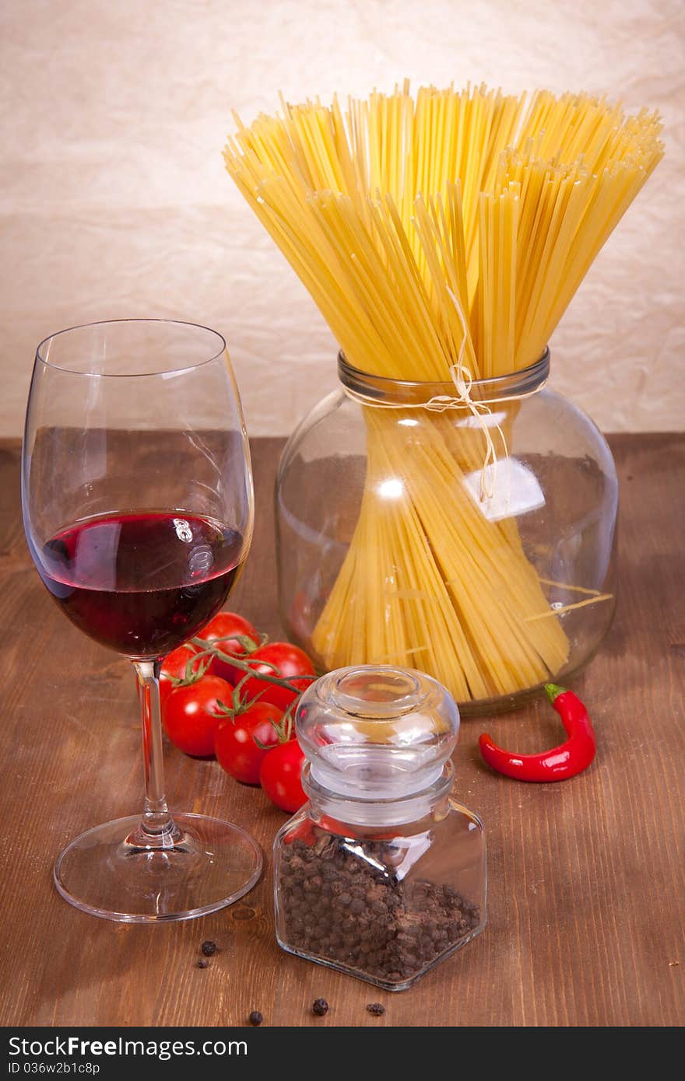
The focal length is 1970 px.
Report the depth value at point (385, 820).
0.658 m
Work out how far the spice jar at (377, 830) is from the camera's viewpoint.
0.660 m
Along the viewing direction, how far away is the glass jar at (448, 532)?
0.788 m
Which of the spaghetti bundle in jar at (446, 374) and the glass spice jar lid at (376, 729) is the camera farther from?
The spaghetti bundle in jar
